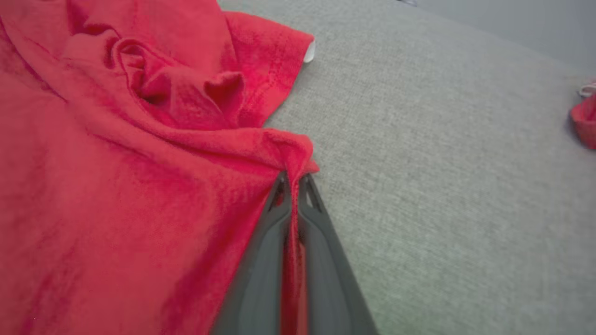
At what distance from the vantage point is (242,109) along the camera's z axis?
12.3 centimetres

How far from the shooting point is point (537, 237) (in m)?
0.11

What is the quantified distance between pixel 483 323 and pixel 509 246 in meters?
0.04

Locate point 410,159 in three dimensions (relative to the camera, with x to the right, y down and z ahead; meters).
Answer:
(0.061, -0.003, 0.122)

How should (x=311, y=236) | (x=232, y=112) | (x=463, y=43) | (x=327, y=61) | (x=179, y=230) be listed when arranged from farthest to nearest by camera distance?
(x=463, y=43)
(x=327, y=61)
(x=232, y=112)
(x=179, y=230)
(x=311, y=236)

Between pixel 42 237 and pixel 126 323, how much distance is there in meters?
0.05

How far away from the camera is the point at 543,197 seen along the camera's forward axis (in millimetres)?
119

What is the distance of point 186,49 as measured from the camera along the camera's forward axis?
0.12 m

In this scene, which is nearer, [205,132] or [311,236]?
[311,236]

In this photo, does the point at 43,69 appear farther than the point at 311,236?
Yes

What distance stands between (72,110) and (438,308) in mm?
190

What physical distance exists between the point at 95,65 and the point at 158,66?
3.0cm

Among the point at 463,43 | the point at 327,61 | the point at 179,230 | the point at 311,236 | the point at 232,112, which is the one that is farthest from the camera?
the point at 463,43

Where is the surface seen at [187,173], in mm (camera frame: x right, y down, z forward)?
(-48, 4, 101)

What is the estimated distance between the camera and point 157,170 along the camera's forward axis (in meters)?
0.10

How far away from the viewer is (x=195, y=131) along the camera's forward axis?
0.11 m

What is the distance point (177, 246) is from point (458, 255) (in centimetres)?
12.2

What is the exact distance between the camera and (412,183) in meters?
0.12

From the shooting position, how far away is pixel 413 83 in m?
0.15

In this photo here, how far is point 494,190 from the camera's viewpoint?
0.386ft

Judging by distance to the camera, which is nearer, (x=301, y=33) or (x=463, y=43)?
(x=301, y=33)

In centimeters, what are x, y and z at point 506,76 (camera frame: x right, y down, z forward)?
(16.3, -6.9, 17.0)

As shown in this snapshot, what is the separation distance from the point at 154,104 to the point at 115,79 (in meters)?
0.02
